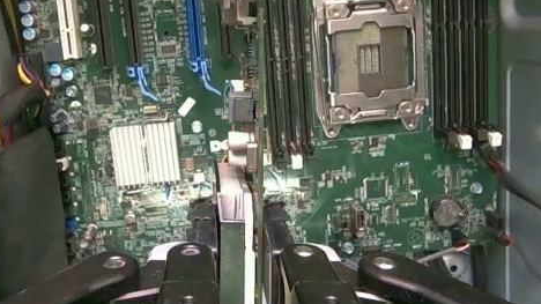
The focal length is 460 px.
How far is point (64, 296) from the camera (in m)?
0.089
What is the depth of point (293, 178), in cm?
32.0
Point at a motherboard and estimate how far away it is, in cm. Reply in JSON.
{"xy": [379, 79], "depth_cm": 30.9}
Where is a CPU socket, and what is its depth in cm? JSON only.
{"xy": [369, 39], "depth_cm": 30.6}
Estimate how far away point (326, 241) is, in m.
0.327
